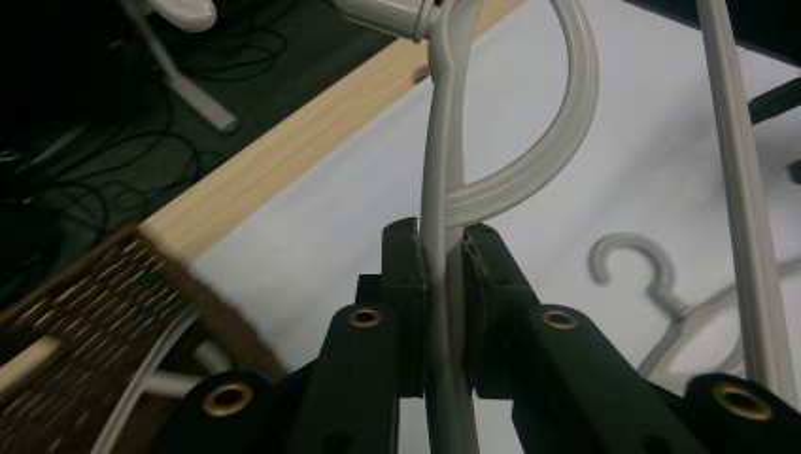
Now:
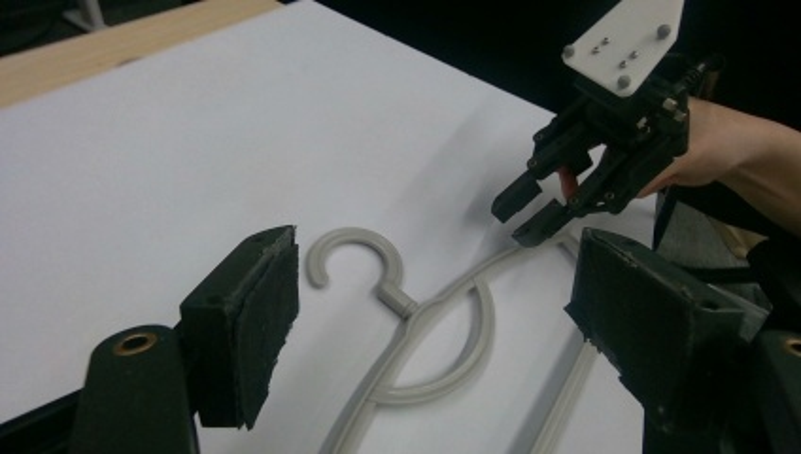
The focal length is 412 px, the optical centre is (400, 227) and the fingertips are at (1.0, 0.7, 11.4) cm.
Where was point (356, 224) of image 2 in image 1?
[630, 229]
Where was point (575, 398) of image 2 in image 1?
out of view
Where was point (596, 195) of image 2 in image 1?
out of view
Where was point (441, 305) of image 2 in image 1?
[713, 312]
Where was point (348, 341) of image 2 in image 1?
[628, 330]
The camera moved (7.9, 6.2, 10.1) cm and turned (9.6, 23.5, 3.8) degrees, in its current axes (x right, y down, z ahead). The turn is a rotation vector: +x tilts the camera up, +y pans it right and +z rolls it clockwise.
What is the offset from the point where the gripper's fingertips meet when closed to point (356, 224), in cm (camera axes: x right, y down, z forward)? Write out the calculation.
Match in image 1: (630, 229)
Lens distortion: small
With the camera's turn undone = (630, 229) rotated by (-9.6, -23.5, -3.8) degrees = (444, 287)
Shift in x = 444 - 356 = 88 px
Pixels from centre = 444 - 400 = 44 px
Depth = (focal length · move right - pixels from centre · move ahead) / shift = (412 · 7.9 - 44 · 10.1) / 88 = (3254.8 - 444.4) / 88 = 2810.4 / 88 = 31.9 cm
Right of the camera = (x - centre x) · depth / focal length = (356 - 400) · 31.9 / 412 = -3.4 cm
Down from the camera = (y - centre y) · depth / focal length = (224 - 227) · 31.9 / 412 = -0.2 cm
Offset = (right, down, depth) - fingertips = (-3.4, -0.2, 31.9) - (1.0, 0.7, 11.4) = (-4.4, -0.9, 20.5) cm
Between the fingers? no
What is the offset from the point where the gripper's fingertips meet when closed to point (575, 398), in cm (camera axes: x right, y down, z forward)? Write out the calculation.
Match in image 1: out of view, so can't triangulate
Depth ≈ 25.0 cm
Right of the camera = (x - centre x) · depth / focal length = (575 - 400) · 25.0 / 412 = 10.6 cm
Down from the camera = (y - centre y) · depth / focal length = (398 - 227) · 25.0 / 412 = 10.4 cm
Offset = (right, down, depth) - fingertips = (10.6, 10.4, 25.0) - (1.0, 0.7, 11.4) = (9.6, 9.7, 13.6) cm
Between the fingers? no
